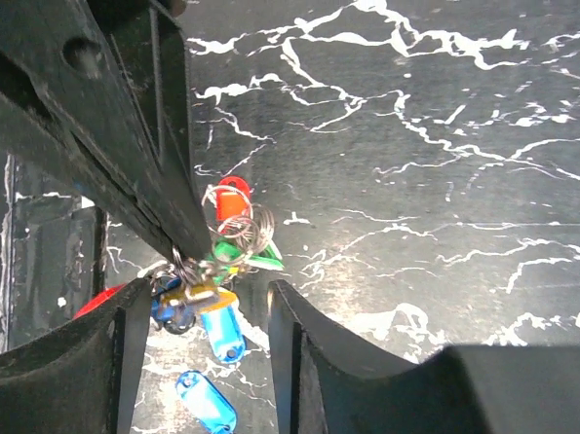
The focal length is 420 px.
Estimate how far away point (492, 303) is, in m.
0.269
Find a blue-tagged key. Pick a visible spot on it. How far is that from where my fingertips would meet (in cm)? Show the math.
Where the fingertips would meet: at (206, 287), depth ≈ 14.9 cm
Blue-tagged key: at (206, 403), depth ≈ 27.7 cm
Ahead = object depth - fingertip depth = 27.7 - 14.9 = 12.8 cm
Right of the fingertips ≈ -0.7 cm
Down from the fingertips ≈ 9.1 cm
Straight-line distance = √(ahead² + right² + down²) = √(12.8² + (-0.7)² + 9.1²) = 15.7 cm
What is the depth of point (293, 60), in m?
0.293
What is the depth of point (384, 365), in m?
0.071
